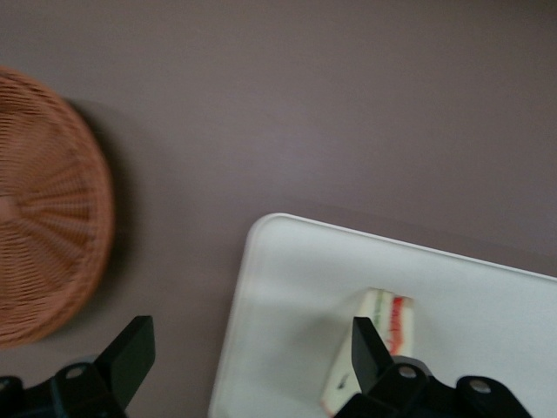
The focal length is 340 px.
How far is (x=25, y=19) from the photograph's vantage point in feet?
1.271

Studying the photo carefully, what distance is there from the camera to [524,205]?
13.77 inches

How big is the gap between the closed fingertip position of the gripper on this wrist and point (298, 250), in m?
0.207

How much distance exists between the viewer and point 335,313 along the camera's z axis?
0.368 meters

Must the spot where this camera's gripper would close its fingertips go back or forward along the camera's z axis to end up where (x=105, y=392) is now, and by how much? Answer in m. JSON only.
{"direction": "back", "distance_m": 0.072}

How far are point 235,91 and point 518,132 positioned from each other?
301 mm

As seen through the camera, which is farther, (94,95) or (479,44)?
(94,95)

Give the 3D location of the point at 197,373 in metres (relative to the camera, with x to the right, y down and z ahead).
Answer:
(-0.095, 0.183, 0.386)

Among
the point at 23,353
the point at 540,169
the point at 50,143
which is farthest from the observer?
the point at 23,353

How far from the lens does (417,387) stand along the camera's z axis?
0.317 feet

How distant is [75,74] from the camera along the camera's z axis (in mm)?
384

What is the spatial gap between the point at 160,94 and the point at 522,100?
0.386 m

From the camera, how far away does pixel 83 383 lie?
0.099 m

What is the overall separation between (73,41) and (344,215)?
36.5cm

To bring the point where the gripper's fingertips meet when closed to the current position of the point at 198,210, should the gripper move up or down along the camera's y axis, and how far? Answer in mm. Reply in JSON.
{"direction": "up", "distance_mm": 56}

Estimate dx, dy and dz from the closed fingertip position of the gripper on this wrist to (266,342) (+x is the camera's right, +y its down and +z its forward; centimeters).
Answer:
(-0.4, 9.1, 21.2)

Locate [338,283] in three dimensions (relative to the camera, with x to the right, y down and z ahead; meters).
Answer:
(0.063, 0.076, 0.366)

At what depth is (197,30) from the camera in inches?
14.64

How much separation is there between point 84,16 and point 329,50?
280 mm

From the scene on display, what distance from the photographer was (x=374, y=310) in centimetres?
35.1

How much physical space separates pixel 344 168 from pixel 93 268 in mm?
276

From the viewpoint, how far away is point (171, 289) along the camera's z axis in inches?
15.12

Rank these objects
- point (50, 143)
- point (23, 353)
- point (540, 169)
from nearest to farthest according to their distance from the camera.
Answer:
point (540, 169), point (50, 143), point (23, 353)

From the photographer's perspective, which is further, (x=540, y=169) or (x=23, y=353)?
(x=23, y=353)

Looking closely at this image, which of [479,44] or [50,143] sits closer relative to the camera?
[479,44]

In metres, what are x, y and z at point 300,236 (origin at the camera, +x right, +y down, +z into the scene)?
(0.021, 0.025, 0.367)

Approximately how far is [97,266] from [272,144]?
0.219 metres
